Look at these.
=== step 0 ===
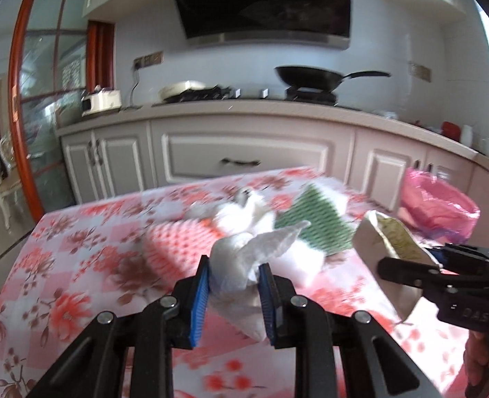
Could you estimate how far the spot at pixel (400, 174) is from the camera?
23.2 inches.
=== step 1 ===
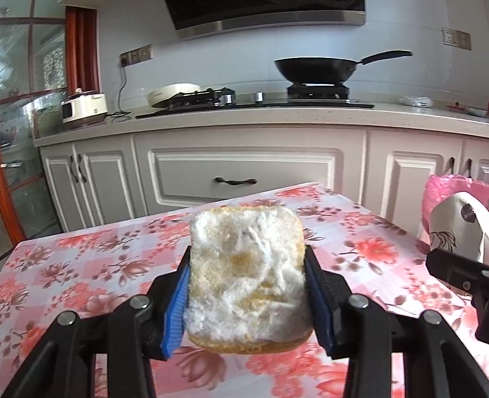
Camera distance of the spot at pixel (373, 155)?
24.1 inches.
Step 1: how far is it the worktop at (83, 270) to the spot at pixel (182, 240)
7.6 inches.
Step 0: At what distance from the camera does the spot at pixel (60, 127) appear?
40.6 inches.
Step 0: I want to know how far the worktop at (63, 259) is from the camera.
9.7 inches.
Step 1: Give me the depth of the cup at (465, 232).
4.8 inches.
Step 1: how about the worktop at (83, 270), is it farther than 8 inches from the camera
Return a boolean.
True
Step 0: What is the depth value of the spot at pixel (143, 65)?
45.7 inches.
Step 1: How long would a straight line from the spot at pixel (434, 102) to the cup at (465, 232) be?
45.2 inches.
